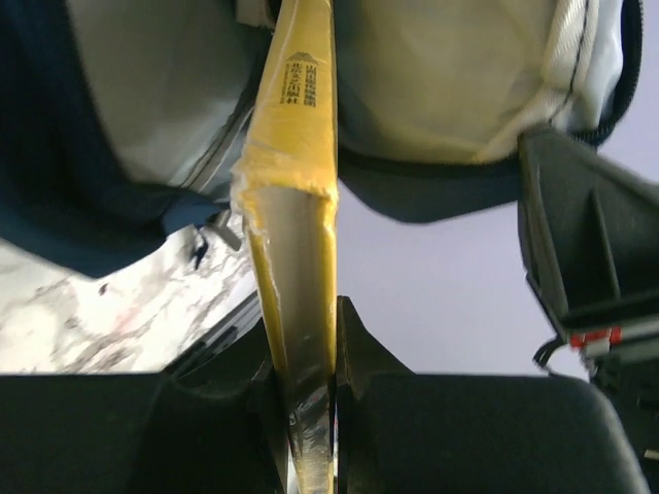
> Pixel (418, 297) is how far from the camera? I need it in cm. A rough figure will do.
Roughly 77 centimetres from the viewpoint.
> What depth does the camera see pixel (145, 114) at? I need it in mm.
It's 200 millimetres away.
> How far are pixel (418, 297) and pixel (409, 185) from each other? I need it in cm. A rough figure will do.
Best guess: 59 centimetres.
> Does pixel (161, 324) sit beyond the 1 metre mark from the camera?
No.
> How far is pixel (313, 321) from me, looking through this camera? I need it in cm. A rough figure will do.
Close to 7 centimetres.
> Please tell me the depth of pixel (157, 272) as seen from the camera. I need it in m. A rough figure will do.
The camera is 0.38 metres from pixel (157, 272).
